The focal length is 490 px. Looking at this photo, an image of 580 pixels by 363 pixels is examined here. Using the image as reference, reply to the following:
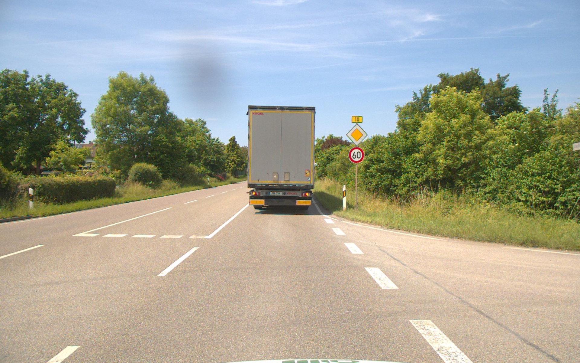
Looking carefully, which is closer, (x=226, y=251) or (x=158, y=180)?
(x=226, y=251)

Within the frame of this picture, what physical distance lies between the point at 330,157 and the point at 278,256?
46.9m

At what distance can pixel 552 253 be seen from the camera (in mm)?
9555

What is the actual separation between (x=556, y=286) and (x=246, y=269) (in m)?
4.58

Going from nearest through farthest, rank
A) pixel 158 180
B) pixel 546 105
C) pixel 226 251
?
1. pixel 226 251
2. pixel 546 105
3. pixel 158 180

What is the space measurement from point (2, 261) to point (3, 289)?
2.40m

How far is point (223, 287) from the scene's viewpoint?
673 centimetres

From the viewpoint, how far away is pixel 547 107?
2427 cm

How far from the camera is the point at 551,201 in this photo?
662 inches

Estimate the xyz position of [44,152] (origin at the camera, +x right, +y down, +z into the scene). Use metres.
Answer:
(-34.31, -3.33, 66.96)

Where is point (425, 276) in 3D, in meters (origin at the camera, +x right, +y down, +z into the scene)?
(2.02, 1.44, 7.54)

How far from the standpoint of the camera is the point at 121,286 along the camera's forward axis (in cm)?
653

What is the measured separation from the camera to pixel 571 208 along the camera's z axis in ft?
55.1

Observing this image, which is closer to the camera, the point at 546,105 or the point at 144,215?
the point at 144,215

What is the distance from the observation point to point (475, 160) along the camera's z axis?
22.4 m

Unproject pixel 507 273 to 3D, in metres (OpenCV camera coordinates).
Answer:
(3.36, 1.43, 7.72)

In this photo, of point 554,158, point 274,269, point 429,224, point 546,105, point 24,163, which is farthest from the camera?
point 24,163

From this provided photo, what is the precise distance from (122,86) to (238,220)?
34836 mm

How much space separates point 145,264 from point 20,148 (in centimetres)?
6391

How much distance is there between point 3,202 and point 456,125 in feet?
64.2

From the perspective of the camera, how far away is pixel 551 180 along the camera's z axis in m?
16.5

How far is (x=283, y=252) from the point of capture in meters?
9.66

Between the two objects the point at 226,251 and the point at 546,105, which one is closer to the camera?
the point at 226,251
